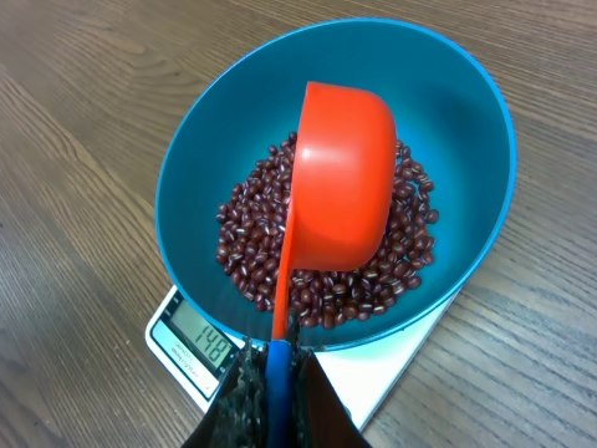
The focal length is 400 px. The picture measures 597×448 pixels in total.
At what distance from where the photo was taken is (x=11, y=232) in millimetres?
393

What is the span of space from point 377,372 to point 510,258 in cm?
10.5

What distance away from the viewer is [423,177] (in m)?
0.225

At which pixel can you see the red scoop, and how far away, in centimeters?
(343, 174), 12.7 centimeters

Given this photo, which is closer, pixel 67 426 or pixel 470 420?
pixel 470 420

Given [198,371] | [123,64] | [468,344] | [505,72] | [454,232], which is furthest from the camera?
[123,64]

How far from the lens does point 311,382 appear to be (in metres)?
0.073

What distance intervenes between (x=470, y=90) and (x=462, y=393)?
0.159 metres

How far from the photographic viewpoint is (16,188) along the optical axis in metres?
0.417

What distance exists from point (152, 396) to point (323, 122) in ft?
0.790

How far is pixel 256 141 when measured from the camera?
26.0 centimetres

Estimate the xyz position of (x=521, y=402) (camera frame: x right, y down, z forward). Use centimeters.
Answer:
(11.7, 9.4, 21.3)

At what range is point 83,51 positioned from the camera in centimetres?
47.6

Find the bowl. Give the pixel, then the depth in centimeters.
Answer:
[205,162], 23.9 centimeters

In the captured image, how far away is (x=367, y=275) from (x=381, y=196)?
0.265ft

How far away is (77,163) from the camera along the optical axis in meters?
0.400

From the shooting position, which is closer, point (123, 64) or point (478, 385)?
point (478, 385)

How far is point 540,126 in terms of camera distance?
267mm

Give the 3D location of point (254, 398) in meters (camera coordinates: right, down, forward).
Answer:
(-0.007, 0.029, 0.067)
